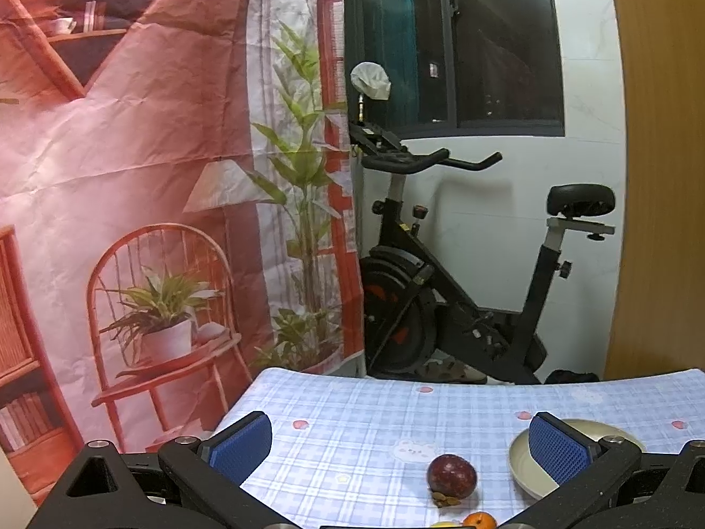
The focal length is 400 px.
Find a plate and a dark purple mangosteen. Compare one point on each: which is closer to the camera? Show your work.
Plate: at (519, 463), depth ≈ 48.3 cm
Dark purple mangosteen: at (452, 476), depth ≈ 42.1 cm
Comparison: 42.1 < 48.3
Closer: dark purple mangosteen
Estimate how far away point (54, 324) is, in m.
0.616
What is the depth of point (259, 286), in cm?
107.9
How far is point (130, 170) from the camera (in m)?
0.699
